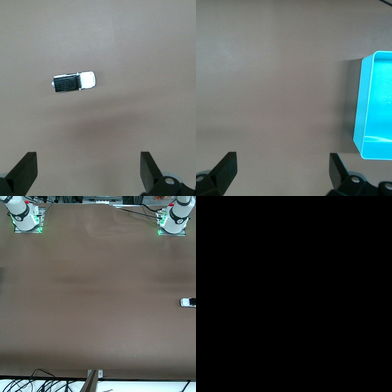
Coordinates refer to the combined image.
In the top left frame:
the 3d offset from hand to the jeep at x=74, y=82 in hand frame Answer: 2.7 inches left, 2.0 inches up and 14.5 inches forward
